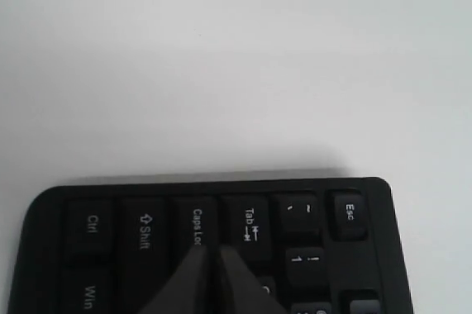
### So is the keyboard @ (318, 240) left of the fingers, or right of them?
Right.

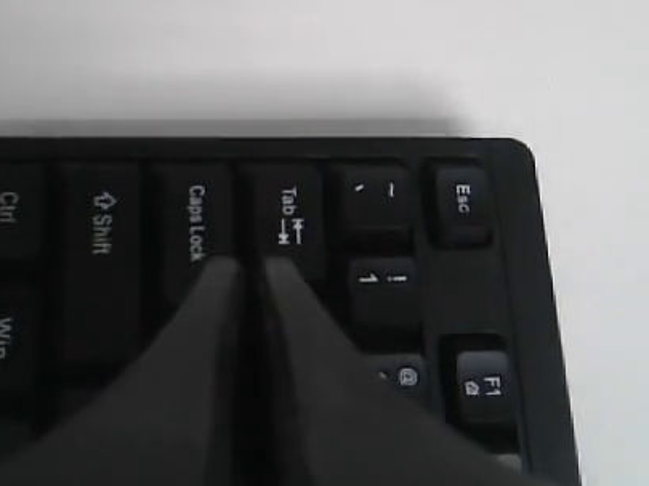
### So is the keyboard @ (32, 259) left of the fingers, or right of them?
Left.

